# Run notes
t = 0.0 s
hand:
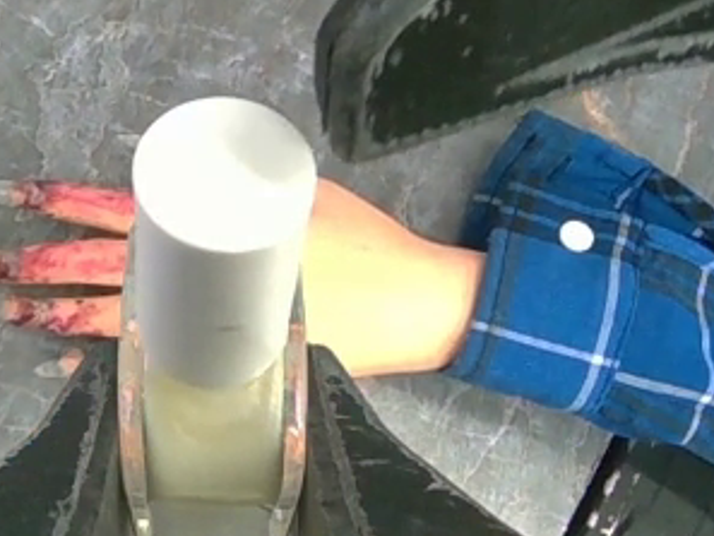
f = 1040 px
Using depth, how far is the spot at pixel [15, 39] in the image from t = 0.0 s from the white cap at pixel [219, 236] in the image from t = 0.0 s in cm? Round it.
37 centimeters

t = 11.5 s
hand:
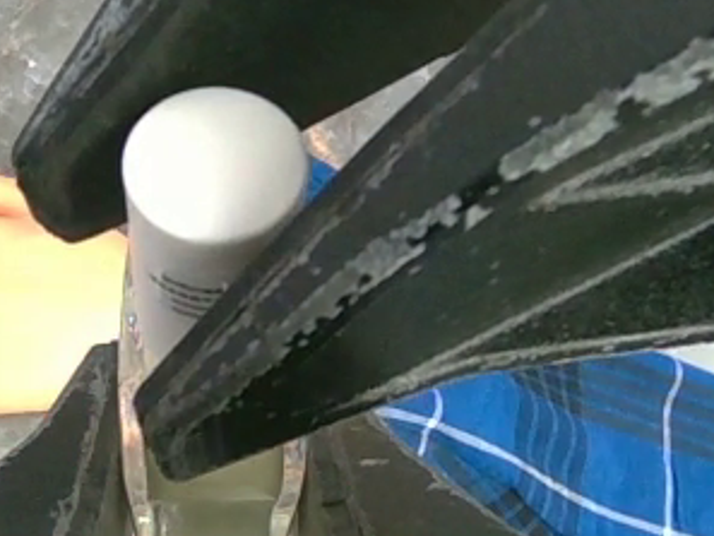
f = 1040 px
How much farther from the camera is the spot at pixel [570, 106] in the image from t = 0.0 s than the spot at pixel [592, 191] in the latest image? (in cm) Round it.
40 centimeters

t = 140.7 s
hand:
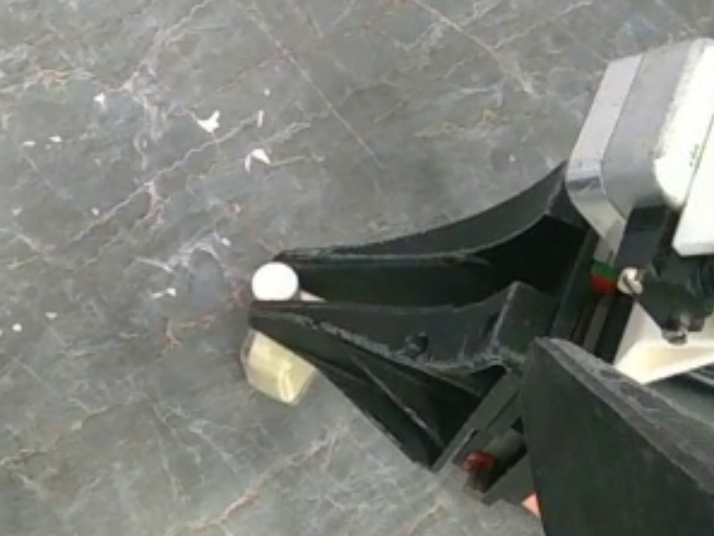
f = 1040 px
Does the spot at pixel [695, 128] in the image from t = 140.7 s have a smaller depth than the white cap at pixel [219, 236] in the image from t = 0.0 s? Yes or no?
no

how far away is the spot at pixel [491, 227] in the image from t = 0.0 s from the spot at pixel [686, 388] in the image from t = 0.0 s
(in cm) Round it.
9 centimeters

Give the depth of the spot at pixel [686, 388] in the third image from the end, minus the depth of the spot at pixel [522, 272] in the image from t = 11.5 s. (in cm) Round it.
31 centimeters

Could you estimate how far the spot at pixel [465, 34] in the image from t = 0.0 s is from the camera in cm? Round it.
8 centimeters

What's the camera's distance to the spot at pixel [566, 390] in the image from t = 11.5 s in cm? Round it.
45 centimeters

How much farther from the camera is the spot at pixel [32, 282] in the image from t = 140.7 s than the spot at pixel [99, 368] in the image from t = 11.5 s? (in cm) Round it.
25 centimeters

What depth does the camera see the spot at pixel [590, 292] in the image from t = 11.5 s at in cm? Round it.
9 centimeters

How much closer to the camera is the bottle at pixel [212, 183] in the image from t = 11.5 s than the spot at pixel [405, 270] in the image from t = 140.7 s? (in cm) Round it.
24 centimeters

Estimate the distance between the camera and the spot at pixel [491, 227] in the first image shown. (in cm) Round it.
41 centimeters

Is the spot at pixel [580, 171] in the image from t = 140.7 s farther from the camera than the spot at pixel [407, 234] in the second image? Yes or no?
yes

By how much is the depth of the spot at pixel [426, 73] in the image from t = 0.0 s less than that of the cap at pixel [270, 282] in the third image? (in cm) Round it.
27 centimeters

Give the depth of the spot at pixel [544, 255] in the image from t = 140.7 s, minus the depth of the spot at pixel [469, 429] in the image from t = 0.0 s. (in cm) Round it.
-13 centimeters

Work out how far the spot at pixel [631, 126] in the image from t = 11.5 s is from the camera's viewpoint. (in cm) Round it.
6 centimeters

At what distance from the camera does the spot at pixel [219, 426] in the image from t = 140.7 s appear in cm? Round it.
39 centimeters

